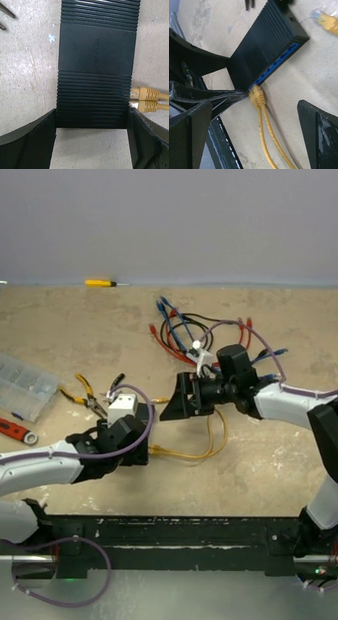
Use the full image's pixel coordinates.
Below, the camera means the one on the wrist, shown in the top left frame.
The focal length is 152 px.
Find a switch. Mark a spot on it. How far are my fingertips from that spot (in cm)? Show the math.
Where the fingertips would meet: at (95, 110), depth ≈ 14.8 cm
Switch: at (97, 70), depth ≈ 12.9 cm
Ahead = object depth - fingertip depth = 12.9 - 14.8 = -1.9 cm
Right of the fingertips ≈ 0.3 cm
Down from the fingertips ≈ -3.7 cm
Straight-line distance = √(ahead² + right² + down²) = √((-1.9)² + 0.3² + (-3.7)²) = 4.2 cm
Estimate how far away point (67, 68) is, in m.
0.125
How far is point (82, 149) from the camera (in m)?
0.167
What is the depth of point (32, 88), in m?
0.149
